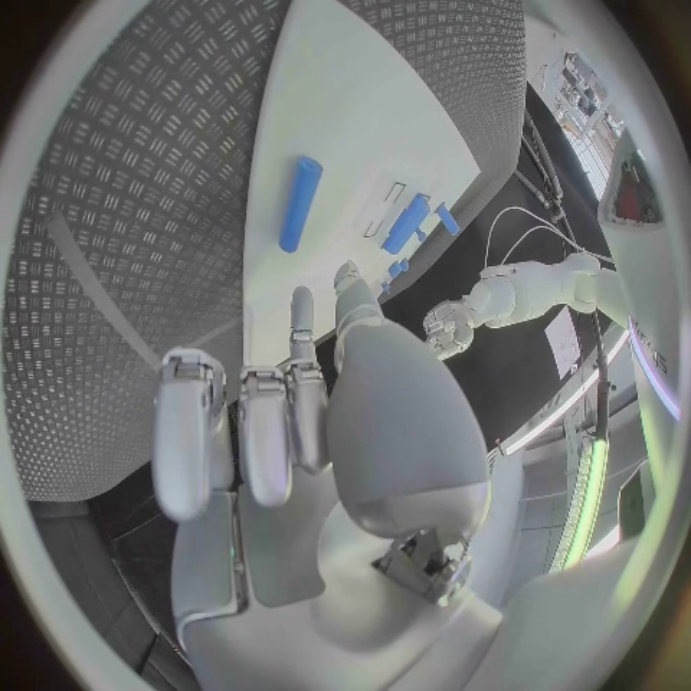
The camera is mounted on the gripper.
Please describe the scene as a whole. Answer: A grey robotic hand occupies the foreground, with its fingers extended towards a white surface bearing a blue cylinder and several smaller blue pieces. A dark grey patterned material lies around the far and left sides of the surface, while another robotic arm is visible to the right. The entire view is distorted by a wide circular lens, and cables and bright strips of light appear near the right edge.
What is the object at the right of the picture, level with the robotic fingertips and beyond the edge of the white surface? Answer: It is a second, pale robotic arm with its hand curled.
Compute the depth of the spot at 244,226 in camera coordinates. Reply in plain English. Answer: From the look of it, the spot at 244,226 is 107 mm from the camera.
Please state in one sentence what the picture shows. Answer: The picture shows a fisheye view of a grey robotic hand reaching towards a white surface on which several blue pieces lie.
For this image, is the camera closer to the bar at 300,202 or not, when compared with the spot at 209,291? Answer: Yes.
